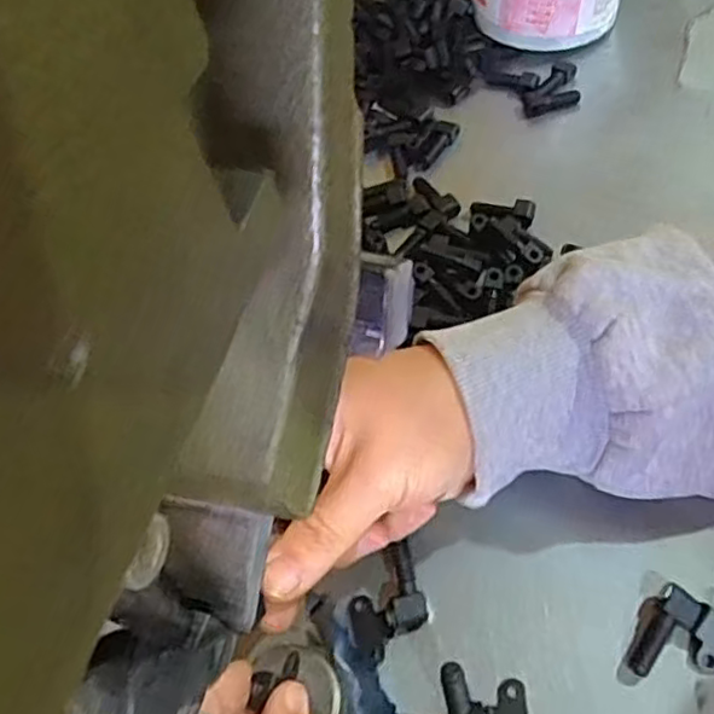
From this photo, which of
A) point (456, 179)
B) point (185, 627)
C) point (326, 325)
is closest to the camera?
point (326, 325)

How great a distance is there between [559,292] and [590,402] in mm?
44

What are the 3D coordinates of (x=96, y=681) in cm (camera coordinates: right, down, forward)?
(-4.0, 5.0, 12.9)

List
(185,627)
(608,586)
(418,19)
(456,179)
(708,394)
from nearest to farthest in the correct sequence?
(185,627) → (708,394) → (608,586) → (456,179) → (418,19)

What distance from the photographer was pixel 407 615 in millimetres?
312

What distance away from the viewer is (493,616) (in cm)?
32.0

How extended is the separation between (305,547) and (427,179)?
9.70 inches

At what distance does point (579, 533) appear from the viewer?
0.33 metres

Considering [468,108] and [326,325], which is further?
[468,108]

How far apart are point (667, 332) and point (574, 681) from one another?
0.14 metres

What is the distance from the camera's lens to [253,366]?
0.545 ft

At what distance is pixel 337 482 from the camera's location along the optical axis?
27.3 cm

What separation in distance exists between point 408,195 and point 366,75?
0.367 feet

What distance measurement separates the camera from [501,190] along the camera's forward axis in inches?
16.92

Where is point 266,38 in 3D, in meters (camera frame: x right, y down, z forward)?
(-0.017, -0.059, 0.137)

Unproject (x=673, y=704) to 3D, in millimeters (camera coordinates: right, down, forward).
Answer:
(119, 129, 293)

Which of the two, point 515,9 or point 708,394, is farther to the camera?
point 515,9

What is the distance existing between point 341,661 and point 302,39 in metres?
0.25

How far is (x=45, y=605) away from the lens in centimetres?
9.1

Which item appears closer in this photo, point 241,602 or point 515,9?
point 241,602

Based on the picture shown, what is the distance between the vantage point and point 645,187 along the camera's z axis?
423 mm

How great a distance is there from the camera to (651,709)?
294 mm

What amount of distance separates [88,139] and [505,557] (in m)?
0.28
